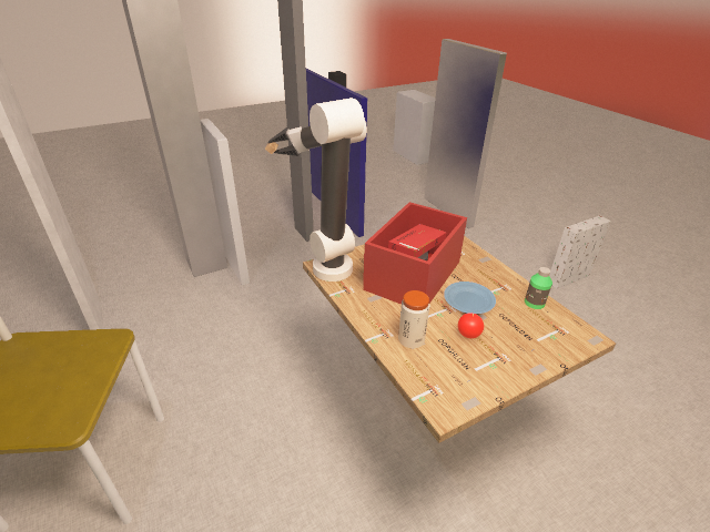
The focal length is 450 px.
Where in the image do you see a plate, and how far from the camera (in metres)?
(469,297), 1.350 metres

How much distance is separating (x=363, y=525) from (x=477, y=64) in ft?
7.627

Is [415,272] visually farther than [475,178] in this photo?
No

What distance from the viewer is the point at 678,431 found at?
5.703 ft

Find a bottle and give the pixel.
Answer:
(538,289)

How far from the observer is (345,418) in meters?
1.769

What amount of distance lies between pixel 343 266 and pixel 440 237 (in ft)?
1.033

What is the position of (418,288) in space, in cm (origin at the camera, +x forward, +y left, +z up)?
(126.1, -17.9, -6.4)

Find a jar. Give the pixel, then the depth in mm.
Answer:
[414,319], 1116 mm

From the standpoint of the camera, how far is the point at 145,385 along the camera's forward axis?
5.317 feet

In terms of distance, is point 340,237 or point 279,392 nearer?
point 340,237

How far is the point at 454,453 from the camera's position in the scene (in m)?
1.651

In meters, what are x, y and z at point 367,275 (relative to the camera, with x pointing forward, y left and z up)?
(1.338, -0.038, -0.028)

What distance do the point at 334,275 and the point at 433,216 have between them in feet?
1.230

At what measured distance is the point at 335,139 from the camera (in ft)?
3.715

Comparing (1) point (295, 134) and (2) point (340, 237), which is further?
(1) point (295, 134)

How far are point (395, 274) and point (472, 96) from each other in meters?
1.767

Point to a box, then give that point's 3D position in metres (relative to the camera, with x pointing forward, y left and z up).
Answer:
(417, 241), at (1.328, -0.185, 0.074)

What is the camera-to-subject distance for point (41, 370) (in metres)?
1.356

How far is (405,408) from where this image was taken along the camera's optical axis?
1.811m

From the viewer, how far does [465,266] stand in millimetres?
1488
